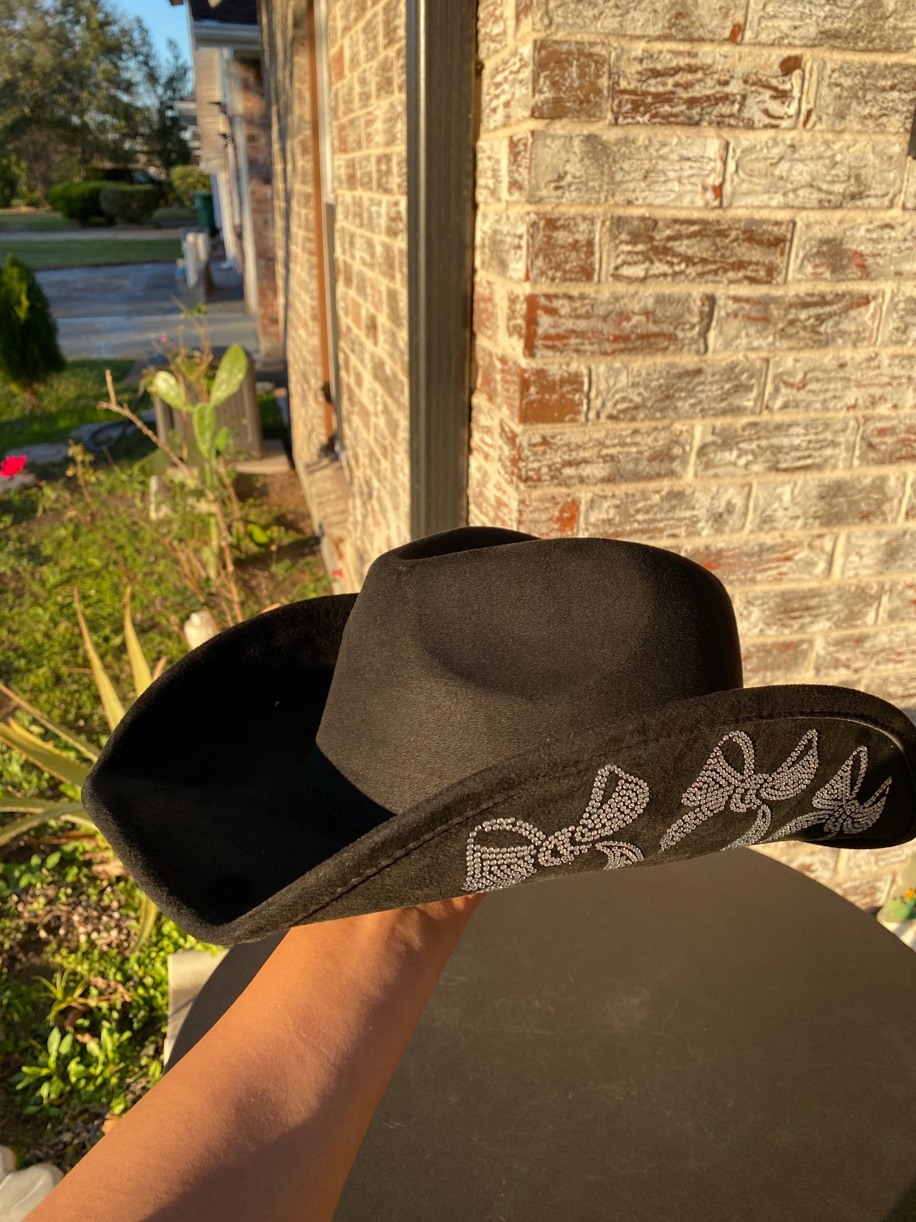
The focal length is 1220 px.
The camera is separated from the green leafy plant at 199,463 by 114.1 in.
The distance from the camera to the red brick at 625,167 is 45.9 in.
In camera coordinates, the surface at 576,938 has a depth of 47.4 in.
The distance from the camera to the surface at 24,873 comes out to 70.2 in.
